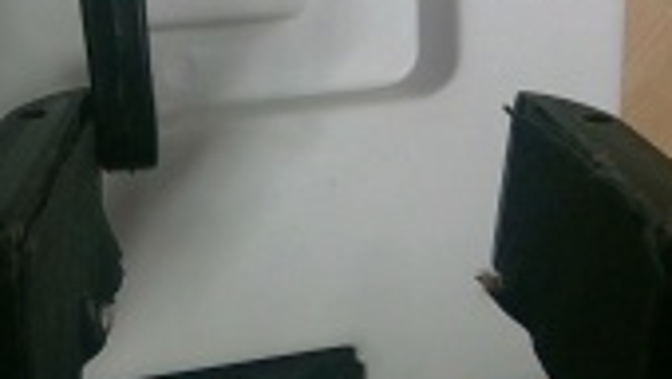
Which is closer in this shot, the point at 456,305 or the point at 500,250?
the point at 500,250

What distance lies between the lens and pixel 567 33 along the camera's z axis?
6.17 inches

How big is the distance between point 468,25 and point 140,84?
0.071m

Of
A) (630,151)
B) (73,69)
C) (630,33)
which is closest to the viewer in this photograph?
(630,151)

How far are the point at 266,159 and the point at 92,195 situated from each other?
0.050m

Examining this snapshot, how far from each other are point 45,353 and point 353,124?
84mm

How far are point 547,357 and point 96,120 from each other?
0.190ft

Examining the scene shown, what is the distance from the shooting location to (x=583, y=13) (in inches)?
6.16

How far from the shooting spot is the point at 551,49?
15.7 centimetres

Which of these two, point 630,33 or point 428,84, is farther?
point 630,33

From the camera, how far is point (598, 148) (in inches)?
3.60

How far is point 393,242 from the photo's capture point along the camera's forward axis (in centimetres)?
15.8

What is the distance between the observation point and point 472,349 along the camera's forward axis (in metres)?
0.167

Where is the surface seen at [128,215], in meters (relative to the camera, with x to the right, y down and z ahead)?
(-0.036, 0.004, 0.144)

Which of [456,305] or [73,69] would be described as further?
[456,305]

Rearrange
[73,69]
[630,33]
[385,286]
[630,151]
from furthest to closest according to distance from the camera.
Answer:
[630,33]
[385,286]
[73,69]
[630,151]

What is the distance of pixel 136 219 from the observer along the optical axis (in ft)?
0.473

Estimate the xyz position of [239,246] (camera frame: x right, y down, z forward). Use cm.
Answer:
(-1.7, 1.0, 15.0)

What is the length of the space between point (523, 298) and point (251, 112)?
0.062 meters

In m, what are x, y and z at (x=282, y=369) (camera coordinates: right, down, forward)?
(-0.010, 0.032, 0.155)

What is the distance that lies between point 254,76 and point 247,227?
26 mm

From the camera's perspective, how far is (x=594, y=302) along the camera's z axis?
8.7 centimetres

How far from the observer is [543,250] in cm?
9.7
